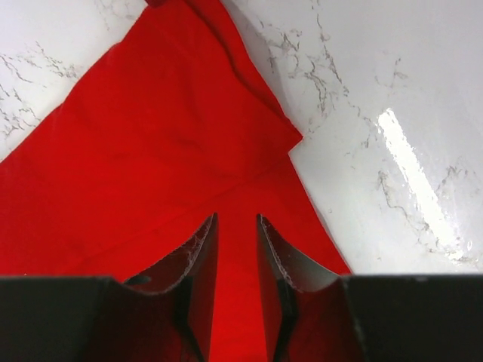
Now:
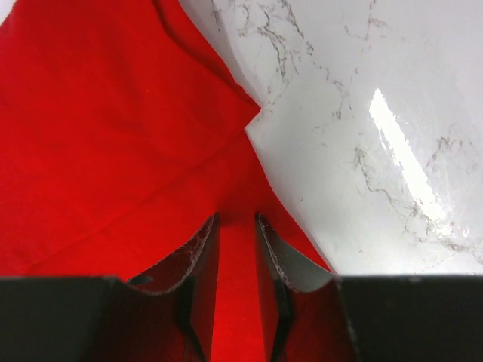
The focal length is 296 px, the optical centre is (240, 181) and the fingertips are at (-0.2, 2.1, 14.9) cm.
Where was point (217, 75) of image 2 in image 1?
[269, 108]
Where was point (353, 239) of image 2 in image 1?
[373, 248]
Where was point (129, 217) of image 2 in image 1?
[179, 221]
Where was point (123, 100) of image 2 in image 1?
[188, 123]
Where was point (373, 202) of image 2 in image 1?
[392, 217]
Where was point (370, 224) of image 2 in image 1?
[388, 235]
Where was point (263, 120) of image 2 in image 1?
[303, 145]
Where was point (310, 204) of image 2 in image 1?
[337, 216]
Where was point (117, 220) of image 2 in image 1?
[168, 223]
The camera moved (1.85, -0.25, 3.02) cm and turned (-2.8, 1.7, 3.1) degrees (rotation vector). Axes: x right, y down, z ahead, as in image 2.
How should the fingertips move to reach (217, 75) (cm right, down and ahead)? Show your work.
Match in image 1: (269, 108)
Lens distortion: small
Without the rotation = (269, 108) rotated by (2.8, -1.7, -3.1) degrees = (256, 91)
Parallax in x = 256 - 217 = 39 px
Pixels from centre = 256 - 240 = 16 px
Depth = (focal length × move right - pixels from centre × move ahead) / parallax = (296 × 1.85 - 16 × 3.02) / 39 = (547.6 - 48.32) / 39 = 499.28 / 39 = 12.8 cm
Right of the camera = (x - centre x) × depth / focal length = (217 - 240) × 12.8 / 296 = -1.0 cm
Down from the camera = (y - centre y) × depth / focal length = (75 - 181) × 12.8 / 296 = -4.6 cm
From the fingertips = (right, down, depth) - fingertips = (-1.0, -4.6, 12.8) - (-0.2, 2.1, 14.9) = (-0.8, -6.7, -2.1) cm
Would the fingertips close on that exact spot? no
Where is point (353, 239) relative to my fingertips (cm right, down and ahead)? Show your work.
Match in image 1: (373, 248)
Lens distortion: small
Without the rotation = (373, 248) rotated by (2.8, -1.7, -3.1) degrees = (364, 225)
Parallax in y = 225 - 239 = -14 px
Pixels from centre = 225 - 181 = 44 px
Depth = (focal length × move down - pixels from centre × move ahead) / parallax = (296 × (-0.25) - 44 × 3.02) / (-14) = (-74 - 132.88) / (-14) = -206.88 / (-14) = 14.8 cm
Right of the camera = (x - centre x) × depth / focal length = (353 - 240) × 14.8 / 296 = 5.7 cm
Down from the camera = (y - centre y) × depth / focal length = (239 - 181) × 14.8 / 296 = 2.9 cm
From the fingertips = (right, down, depth) - fingertips = (5.7, 2.9, 14.8) - (-0.2, 2.1, 14.9) = (5.9, 0.8, -0.1) cm
Would the fingertips close on that exact spot? no
